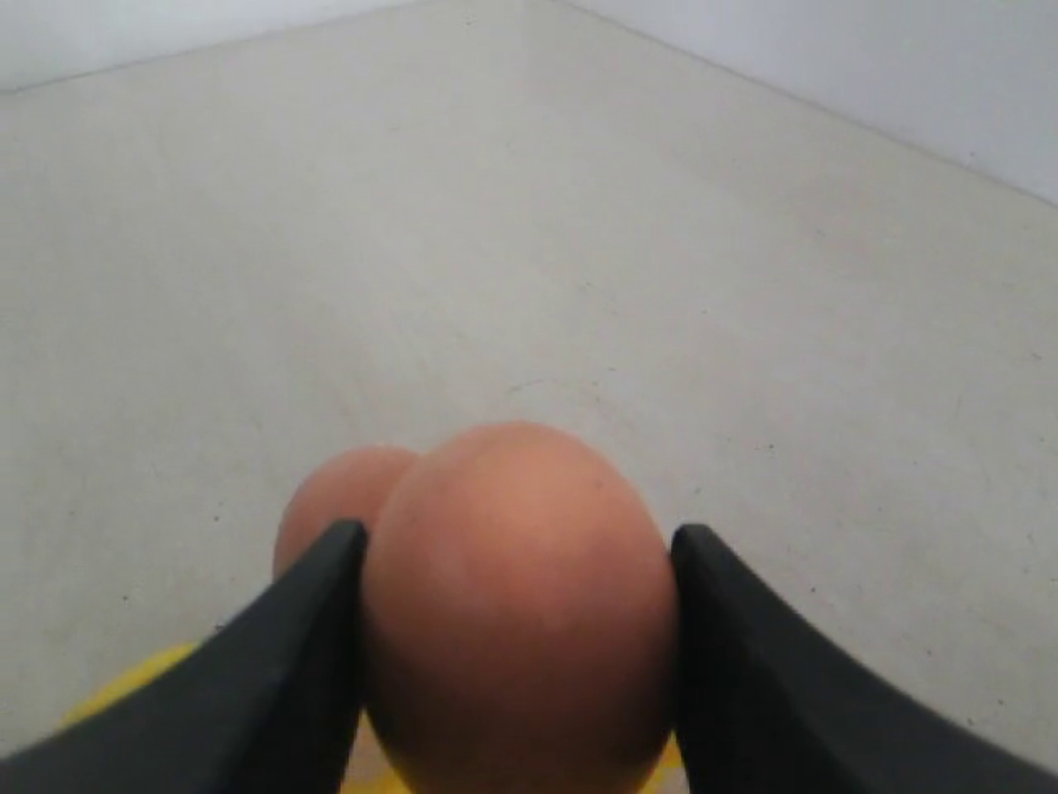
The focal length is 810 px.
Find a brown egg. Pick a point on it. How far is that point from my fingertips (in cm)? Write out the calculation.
Where the fingertips would meet: at (522, 578), depth ~ 12.0 cm
Brown egg: at (519, 588), depth ~ 8.6 cm
Ahead = object depth - fingertip depth = 8.6 - 12.0 = -3.4 cm
Right of the fingertips ~ 0.0 cm
Down from the fingertips ~ -0.8 cm
Straight-line distance = sqrt(ahead**2 + right**2 + down**2) = sqrt((-3.4)**2 + 0.0**2 + (-0.8)**2) = 3.5 cm
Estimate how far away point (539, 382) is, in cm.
27.2
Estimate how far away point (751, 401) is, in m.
0.261
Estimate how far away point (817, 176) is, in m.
0.378
